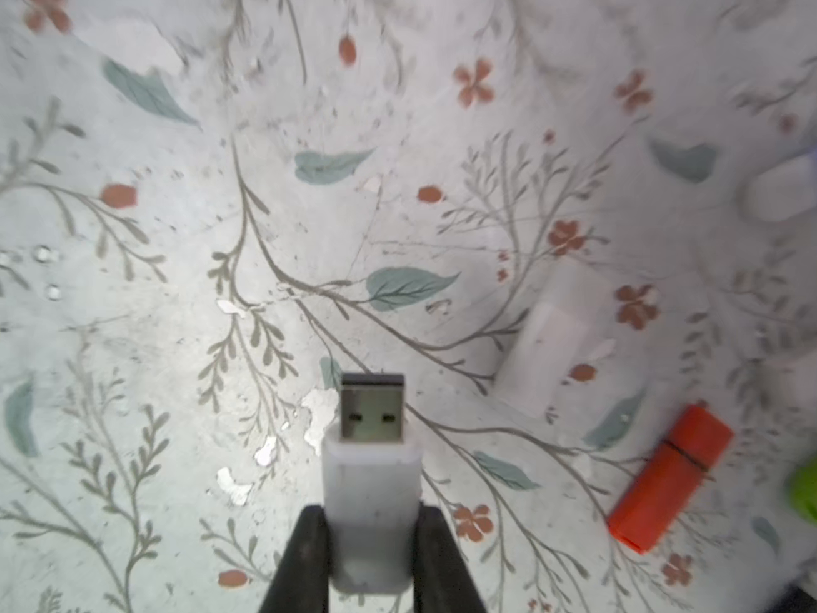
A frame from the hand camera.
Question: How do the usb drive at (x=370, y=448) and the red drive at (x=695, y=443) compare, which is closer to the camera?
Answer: the usb drive

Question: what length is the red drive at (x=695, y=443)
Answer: 5.4 cm

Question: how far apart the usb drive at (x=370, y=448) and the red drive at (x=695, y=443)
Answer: 13.7 cm

